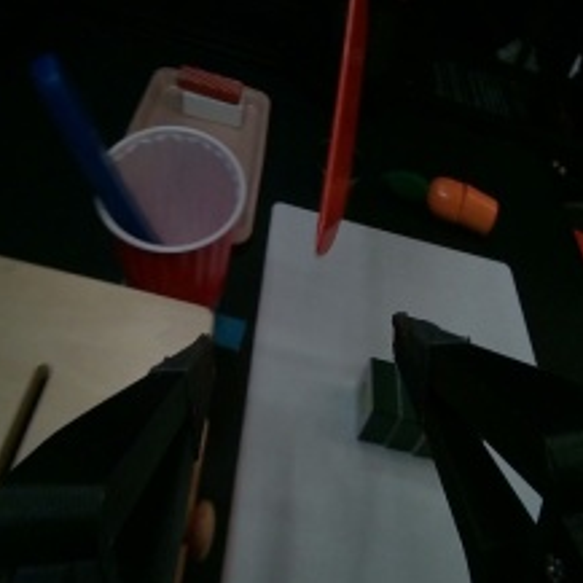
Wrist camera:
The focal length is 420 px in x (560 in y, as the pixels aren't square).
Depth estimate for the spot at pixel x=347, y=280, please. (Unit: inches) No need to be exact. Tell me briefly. Depth: 16 inches.
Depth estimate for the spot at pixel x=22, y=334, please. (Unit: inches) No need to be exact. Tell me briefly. Depth: 8 inches.
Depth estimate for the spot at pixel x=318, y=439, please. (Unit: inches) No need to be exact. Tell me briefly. Depth: 13 inches.
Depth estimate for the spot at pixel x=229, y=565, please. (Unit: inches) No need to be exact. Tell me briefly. Depth: 11 inches.
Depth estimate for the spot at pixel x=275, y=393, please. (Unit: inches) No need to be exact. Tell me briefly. Depth: 13 inches.
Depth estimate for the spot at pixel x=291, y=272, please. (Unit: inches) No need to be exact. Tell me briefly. Depth: 16 inches.
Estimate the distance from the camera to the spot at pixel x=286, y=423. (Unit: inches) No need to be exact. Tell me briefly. Somewhere near 13 inches.
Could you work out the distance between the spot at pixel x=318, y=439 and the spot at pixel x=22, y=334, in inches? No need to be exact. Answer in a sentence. They're about 8 inches apart.
